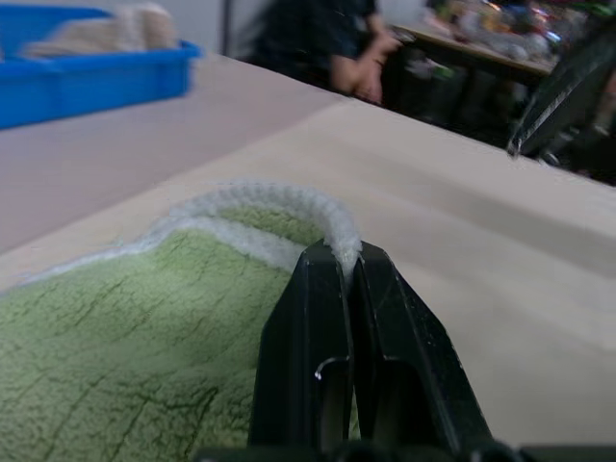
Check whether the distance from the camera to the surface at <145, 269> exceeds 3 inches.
yep
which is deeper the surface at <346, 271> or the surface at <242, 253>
surface at <242, 253>
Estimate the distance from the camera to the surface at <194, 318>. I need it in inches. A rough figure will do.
4
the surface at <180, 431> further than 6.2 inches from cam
nope
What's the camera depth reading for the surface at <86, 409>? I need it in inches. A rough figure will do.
3
